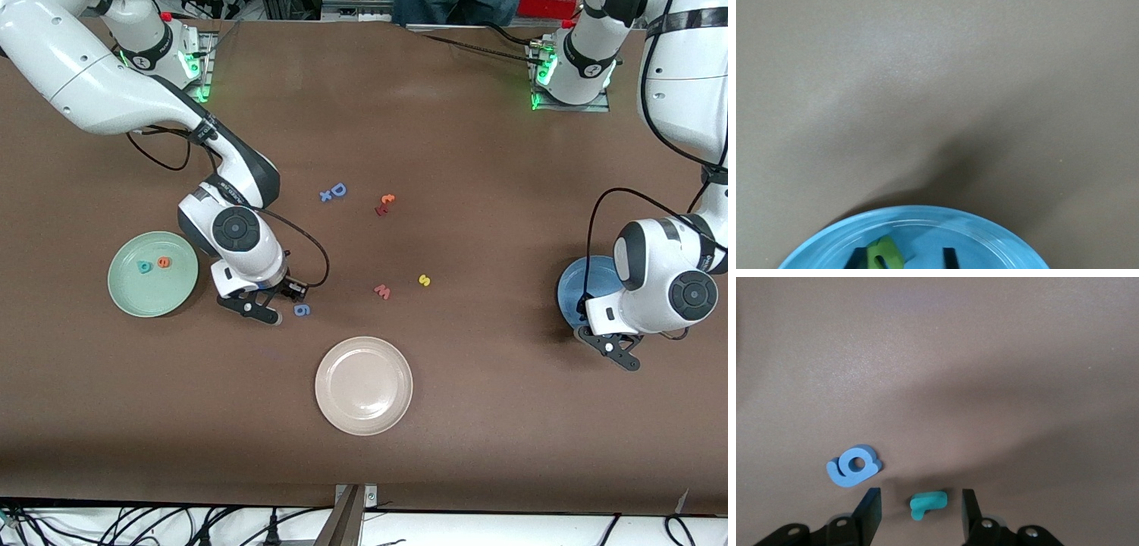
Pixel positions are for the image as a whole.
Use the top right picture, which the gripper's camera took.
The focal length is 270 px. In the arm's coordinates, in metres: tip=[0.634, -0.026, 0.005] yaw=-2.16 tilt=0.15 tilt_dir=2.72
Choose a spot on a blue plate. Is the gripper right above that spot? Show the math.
Blue plate: pixel (1008, 254)
Spot straight below the gripper: (904, 255)
Error right in the image ≈ 0.065 m
Error up in the image ≈ 0.003 m
Image right, in the arm's axes = (cos(yaw), sin(yaw)) = (cos(-2.16), sin(-2.16)) = (-0.556, -0.831)
Image up, in the arm's axes = (-sin(yaw), cos(yaw)) = (0.831, -0.556)
Move = error right * image right + error up * image up = 0.065 * (-0.556, -0.831) + 0.003 * (0.831, -0.556) = (-0.034, -0.056) m
Target = tip + move = (0.634, -0.026) + (-0.034, -0.056) = (0.600, -0.082) m
Distance to move = sqrt((-0.034)^2 + (-0.056)^2) = 0.066 m
Lined up (within 0.02 m)? 0.066 >= 0.02, so no
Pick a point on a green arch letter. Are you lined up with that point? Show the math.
Green arch letter: pixel (892, 257)
Spot straight below the gripper: (904, 255)
Error right in the image ≈ -0.007 m
Error up in the image ≈ 0.001 m
Image right, in the arm's axes = (cos(yaw), sin(yaw)) = (cos(-2.16), sin(-2.16)) = (-0.556, -0.831)
Image up, in the arm's axes = (-sin(yaw), cos(yaw)) = (0.831, -0.556)
Move = error right * image right + error up * image up = -0.007 * (-0.556, -0.831) + 0.001 * (0.831, -0.556) = (0.005, 0.005) m
Target = tip + move = (0.634, -0.026) + (0.005, 0.005) = (0.639, -0.021) m
Distance to move = sqrt(0.005^2 + 0.005^2) = 0.007 m
Lined up (within 0.02 m)? 0.007 < 0.02, so yes
